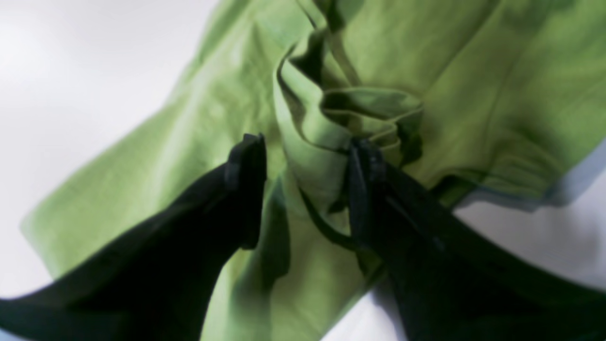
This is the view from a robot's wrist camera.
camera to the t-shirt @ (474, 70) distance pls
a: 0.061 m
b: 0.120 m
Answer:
b
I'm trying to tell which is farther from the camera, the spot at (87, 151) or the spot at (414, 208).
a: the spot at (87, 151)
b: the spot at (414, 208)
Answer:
a
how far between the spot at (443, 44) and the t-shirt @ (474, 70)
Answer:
0.020 m
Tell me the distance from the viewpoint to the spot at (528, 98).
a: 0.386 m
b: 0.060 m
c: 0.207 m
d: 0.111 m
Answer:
d
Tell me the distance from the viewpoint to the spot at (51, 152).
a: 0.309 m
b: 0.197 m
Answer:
b
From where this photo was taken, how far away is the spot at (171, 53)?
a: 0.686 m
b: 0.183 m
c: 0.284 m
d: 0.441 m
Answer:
b
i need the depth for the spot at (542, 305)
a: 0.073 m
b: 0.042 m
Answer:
b
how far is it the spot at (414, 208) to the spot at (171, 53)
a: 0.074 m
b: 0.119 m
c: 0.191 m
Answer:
c
